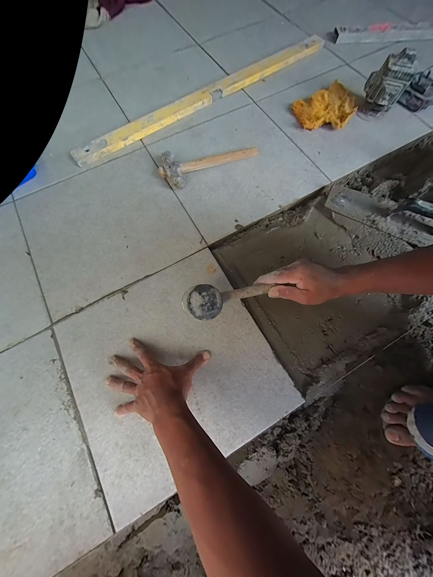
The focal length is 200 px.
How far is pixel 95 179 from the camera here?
0.571 metres

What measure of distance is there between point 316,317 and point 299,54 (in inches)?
37.40

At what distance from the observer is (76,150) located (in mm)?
583

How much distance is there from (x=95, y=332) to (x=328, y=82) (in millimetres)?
1080

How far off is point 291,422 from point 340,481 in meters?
0.165

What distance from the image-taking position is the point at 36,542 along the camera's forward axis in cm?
33.8

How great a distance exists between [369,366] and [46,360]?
2.322ft

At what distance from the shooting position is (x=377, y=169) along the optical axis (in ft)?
1.952

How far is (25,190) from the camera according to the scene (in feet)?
1.866

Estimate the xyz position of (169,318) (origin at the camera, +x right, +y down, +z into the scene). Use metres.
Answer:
(-0.106, 0.069, 0.445)

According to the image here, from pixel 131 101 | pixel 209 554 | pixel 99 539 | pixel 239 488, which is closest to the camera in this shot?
pixel 209 554

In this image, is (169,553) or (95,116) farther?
(95,116)

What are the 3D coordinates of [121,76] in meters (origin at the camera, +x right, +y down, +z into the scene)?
(-0.352, -0.782, 0.727)

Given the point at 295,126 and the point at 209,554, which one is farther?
the point at 295,126

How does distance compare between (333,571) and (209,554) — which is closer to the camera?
(209,554)

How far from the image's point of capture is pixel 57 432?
0.384 m

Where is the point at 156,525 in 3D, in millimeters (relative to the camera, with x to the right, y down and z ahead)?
(-106, 422, 352)

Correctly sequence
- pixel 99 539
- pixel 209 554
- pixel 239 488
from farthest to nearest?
pixel 99 539 > pixel 239 488 > pixel 209 554

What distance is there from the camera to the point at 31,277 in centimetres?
48.5

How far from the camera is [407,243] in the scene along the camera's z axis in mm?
465

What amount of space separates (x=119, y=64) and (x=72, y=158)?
49.8 cm

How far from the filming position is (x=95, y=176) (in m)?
0.573

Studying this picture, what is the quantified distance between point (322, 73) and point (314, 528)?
4.215 feet
